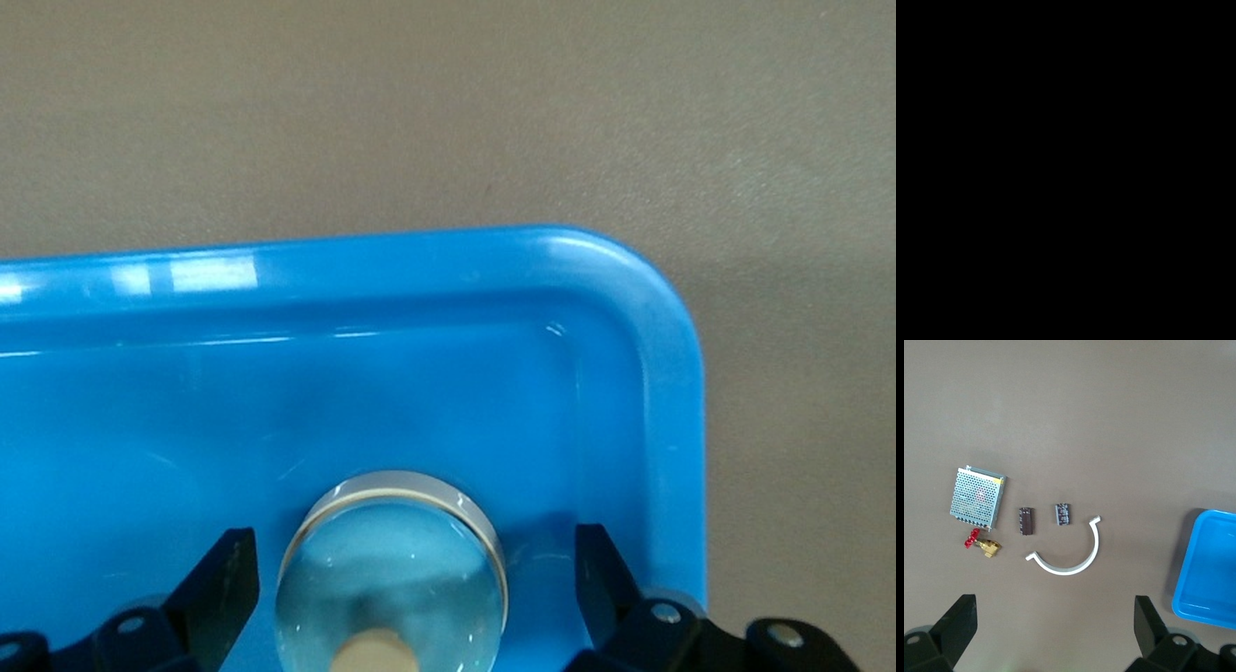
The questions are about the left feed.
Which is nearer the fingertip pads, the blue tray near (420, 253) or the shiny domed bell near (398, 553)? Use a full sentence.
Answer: Between the blue tray near (420, 253) and the shiny domed bell near (398, 553), my fingertips are closest to the shiny domed bell.
